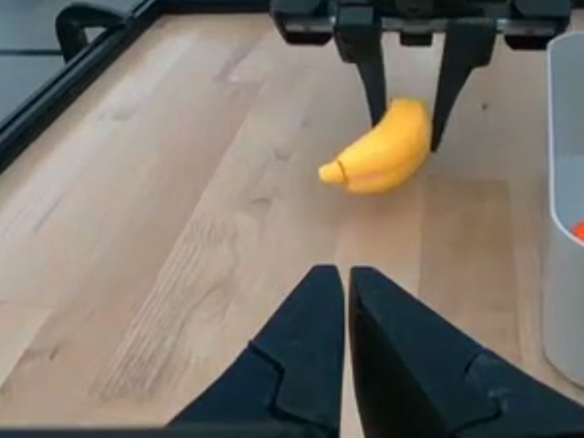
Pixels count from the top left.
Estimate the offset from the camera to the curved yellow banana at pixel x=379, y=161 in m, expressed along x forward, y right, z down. (0.358, 0.049, -0.016)
